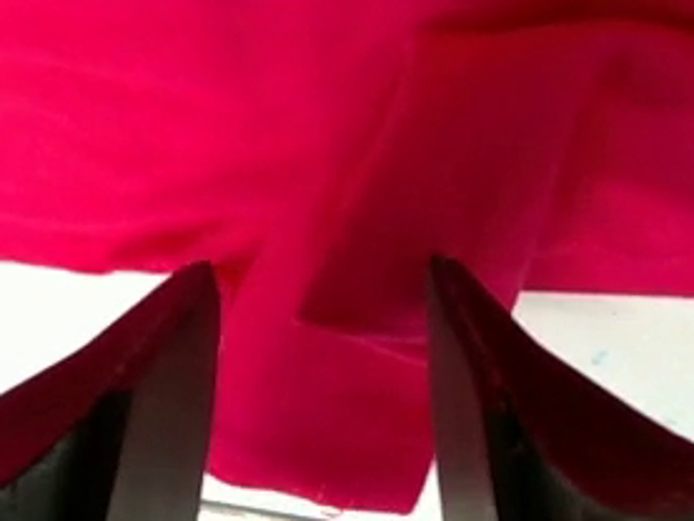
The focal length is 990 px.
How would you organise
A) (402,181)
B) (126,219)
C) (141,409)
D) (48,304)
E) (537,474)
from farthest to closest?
(48,304) > (126,219) > (402,181) > (141,409) > (537,474)

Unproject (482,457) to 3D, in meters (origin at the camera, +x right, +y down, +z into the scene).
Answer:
(0.012, 0.017, 0.087)

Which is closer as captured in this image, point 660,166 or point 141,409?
point 141,409

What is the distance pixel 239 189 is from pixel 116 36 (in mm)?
46

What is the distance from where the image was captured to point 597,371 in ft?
0.804

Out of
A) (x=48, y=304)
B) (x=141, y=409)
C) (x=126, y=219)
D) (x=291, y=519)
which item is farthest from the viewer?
(x=291, y=519)

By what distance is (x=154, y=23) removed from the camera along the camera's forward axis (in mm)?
177

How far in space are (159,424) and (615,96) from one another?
86 millimetres

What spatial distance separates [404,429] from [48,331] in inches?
6.94

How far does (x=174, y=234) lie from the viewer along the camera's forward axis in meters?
0.238

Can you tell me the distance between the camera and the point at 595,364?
0.793 feet

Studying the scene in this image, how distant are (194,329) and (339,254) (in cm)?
3.9

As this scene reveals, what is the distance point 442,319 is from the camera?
0.408 feet

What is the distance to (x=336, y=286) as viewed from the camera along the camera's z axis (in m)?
0.160

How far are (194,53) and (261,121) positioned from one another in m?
0.020

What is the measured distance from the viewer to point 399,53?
0.165m

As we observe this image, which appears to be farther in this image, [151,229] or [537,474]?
[151,229]

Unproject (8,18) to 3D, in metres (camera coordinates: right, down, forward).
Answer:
(-0.066, -0.047, 0.189)

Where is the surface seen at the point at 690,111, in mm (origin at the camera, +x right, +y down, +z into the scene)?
(52, -22, 147)

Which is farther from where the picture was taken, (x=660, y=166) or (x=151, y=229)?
(x=151, y=229)

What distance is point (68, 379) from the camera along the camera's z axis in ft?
0.326

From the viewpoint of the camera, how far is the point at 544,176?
0.498 feet

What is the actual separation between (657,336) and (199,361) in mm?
129
